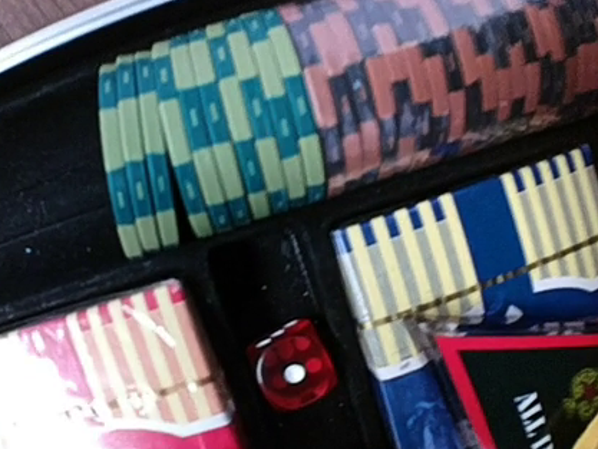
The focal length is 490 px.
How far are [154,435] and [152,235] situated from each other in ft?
0.140

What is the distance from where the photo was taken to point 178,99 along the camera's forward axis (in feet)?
0.244

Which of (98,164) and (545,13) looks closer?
(545,13)

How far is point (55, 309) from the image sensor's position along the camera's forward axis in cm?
9.4

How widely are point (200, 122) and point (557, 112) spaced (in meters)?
0.070

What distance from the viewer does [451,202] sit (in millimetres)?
96

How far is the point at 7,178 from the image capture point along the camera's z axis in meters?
0.105

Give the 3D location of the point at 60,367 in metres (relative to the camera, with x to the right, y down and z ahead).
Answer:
(-0.049, 0.030, 0.090)

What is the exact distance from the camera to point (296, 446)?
112mm

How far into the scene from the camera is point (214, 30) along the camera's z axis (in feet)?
0.263

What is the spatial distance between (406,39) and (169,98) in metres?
0.041

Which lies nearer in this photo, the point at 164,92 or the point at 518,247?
the point at 164,92

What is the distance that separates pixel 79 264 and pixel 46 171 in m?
0.026

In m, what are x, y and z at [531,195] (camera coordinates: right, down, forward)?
(0.050, -0.006, 0.098)

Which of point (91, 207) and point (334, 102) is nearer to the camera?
point (334, 102)

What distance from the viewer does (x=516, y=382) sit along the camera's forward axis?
8.6 cm

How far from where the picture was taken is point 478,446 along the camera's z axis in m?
0.086

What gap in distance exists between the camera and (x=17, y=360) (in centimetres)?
8.9

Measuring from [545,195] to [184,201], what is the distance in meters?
0.076

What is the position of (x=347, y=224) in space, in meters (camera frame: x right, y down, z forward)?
(0.010, 0.000, 0.096)

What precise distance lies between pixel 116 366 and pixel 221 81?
0.059m
